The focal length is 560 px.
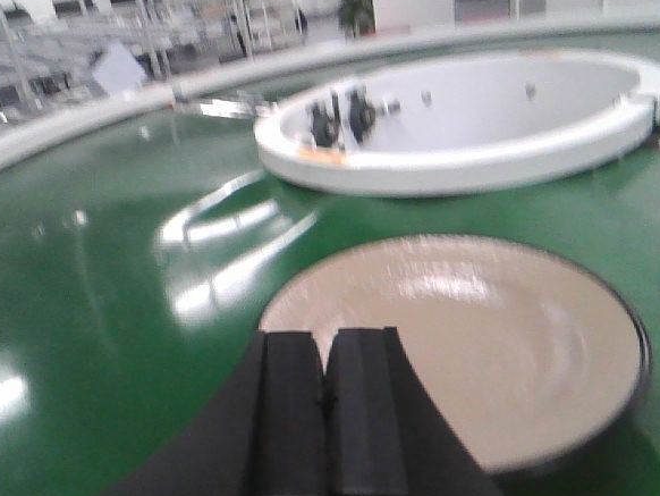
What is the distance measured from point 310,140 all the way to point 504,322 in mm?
649

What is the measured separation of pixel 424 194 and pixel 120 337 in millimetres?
342

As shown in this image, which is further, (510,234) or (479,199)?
(479,199)

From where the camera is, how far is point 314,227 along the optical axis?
577 mm

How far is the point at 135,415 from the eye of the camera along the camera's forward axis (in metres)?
0.356

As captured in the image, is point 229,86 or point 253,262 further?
point 229,86

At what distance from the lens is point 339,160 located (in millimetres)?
639

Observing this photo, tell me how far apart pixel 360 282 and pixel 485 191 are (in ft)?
0.873

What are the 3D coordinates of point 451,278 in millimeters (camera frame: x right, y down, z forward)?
(85, 21, 392)

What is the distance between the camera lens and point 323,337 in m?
0.354

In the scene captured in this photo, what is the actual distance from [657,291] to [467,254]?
13.3 cm

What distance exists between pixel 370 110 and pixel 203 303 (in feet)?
2.205

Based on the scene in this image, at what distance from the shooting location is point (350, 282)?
0.390m

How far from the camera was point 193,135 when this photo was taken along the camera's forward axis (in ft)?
3.268

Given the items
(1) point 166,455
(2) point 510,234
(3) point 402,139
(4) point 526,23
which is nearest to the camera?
(1) point 166,455

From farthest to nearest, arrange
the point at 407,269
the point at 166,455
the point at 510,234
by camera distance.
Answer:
the point at 510,234 → the point at 407,269 → the point at 166,455

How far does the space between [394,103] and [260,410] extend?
1.041 metres

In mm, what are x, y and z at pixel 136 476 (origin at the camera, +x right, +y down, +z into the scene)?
(-25, 30, 74)

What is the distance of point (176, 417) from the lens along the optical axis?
350 mm

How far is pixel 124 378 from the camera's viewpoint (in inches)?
15.44

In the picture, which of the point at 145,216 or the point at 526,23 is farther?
the point at 526,23

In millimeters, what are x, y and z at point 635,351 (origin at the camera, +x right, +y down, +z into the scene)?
(157, 53, 293)

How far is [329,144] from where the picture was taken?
3.217 feet
